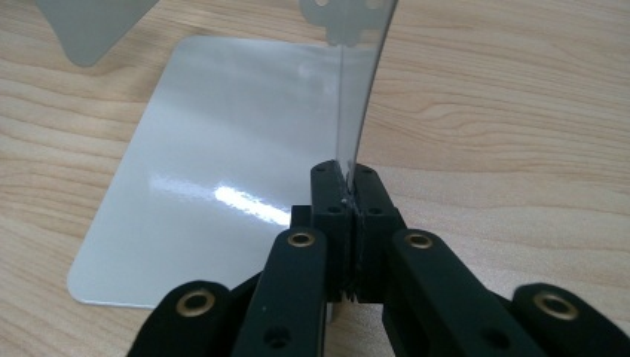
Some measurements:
Prompt: Give me the depth of pixel 499,198. (in centimeters)
Response: Somewhere near 12.5 centimetres.

Prompt: Is pixel 192,127 more in the foreground than pixel 17,61?
Response: yes

Prompt: Is pixel 584,170 less than 20 centimetres away from where the picture was taken?
Response: yes

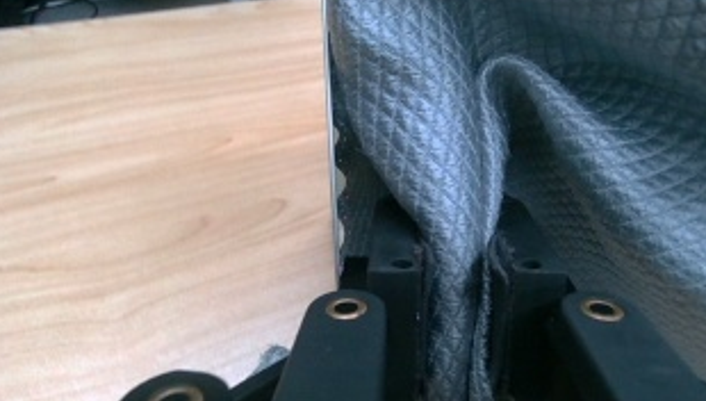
Prompt: Give me the depth of pixel 142,233. (in centimeters)
Response: Somewhere near 26.7 centimetres.

Prompt: Is pixel 472,192 less than 4.4 centimetres away from where the picture was taken?
Response: no

